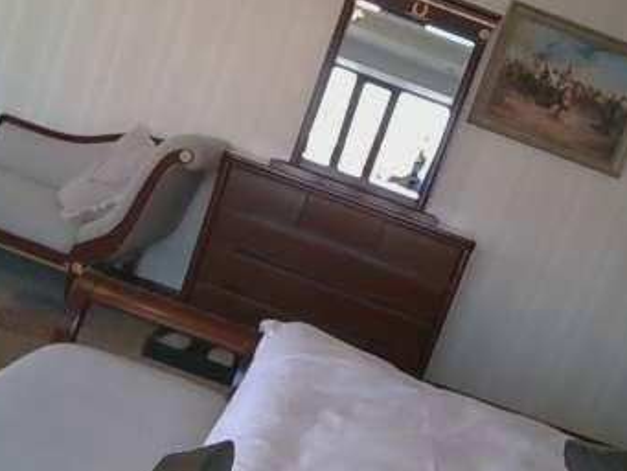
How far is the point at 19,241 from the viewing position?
303.2 cm

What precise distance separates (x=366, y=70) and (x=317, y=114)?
31.5cm

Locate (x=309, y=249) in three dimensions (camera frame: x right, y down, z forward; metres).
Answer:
(-0.010, 0.066, 3.195)

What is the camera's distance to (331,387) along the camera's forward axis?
140.6cm

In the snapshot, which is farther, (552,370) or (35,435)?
(552,370)

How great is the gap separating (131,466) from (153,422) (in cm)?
19.4

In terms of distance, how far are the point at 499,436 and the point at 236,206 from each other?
6.475ft

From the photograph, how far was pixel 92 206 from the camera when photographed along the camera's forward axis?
311.0cm

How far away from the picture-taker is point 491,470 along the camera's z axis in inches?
48.95

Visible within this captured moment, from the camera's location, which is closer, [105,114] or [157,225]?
[157,225]

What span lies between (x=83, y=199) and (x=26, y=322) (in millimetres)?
602

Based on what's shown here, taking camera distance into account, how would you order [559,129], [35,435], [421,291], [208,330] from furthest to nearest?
[559,129], [421,291], [208,330], [35,435]

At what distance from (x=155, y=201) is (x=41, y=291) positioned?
71.0 cm

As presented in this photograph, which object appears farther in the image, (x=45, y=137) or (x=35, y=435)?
(x=45, y=137)

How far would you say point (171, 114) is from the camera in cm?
366.9

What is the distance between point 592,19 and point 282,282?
1930 mm

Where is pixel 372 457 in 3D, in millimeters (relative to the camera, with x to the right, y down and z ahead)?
(95, 354, 1130)

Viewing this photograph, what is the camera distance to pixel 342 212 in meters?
3.163

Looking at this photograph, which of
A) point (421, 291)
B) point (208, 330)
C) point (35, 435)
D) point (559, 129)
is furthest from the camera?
point (559, 129)

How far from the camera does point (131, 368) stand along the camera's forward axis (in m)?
1.647

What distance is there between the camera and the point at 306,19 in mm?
3565

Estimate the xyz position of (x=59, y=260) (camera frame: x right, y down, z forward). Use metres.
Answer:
(-1.027, 0.107, 3.024)

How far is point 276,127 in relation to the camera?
362.9 centimetres
